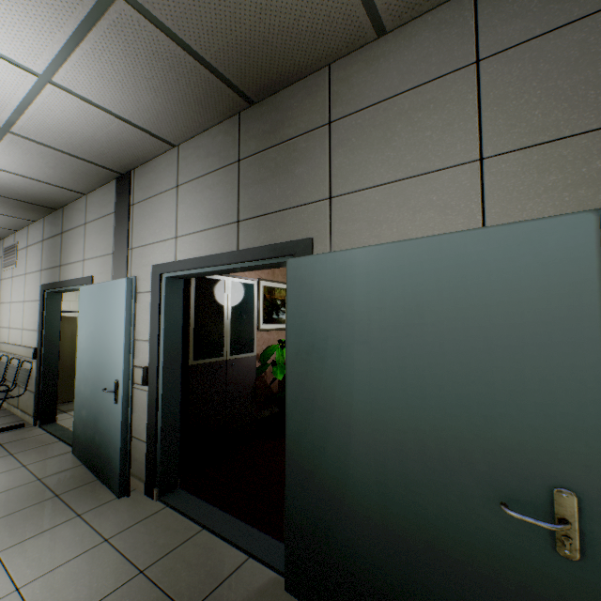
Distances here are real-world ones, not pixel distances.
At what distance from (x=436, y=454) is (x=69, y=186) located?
4699 mm

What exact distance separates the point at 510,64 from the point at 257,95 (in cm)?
156

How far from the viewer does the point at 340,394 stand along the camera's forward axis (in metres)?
1.64

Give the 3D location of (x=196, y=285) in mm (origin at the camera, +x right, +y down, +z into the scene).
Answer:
(-1180, -176, 3416)

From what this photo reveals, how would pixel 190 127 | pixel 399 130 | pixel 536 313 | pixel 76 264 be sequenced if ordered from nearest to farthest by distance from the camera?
1. pixel 536 313
2. pixel 399 130
3. pixel 190 127
4. pixel 76 264

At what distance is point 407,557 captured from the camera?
1.38 meters

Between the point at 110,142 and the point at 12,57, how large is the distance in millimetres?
906

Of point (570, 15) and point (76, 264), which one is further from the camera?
point (76, 264)

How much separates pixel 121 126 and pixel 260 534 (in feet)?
11.4

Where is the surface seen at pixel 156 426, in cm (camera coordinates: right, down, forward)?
(-135, 118, 281)

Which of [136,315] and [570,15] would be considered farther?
[136,315]

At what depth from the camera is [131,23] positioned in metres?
1.66

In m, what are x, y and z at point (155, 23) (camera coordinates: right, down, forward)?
(-0.81, -1.54, 1.67)

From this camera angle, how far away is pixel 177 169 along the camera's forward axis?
2842 millimetres

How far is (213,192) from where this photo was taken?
2529mm

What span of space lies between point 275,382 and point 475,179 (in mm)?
4619

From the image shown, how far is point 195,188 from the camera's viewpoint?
8.77 ft

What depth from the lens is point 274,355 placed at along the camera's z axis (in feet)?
17.6

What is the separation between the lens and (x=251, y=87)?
6.93 ft

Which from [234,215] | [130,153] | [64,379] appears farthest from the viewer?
[64,379]

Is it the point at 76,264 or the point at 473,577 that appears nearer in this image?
the point at 473,577

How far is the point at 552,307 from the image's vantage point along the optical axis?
43.1 inches

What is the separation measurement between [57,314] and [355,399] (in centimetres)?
526
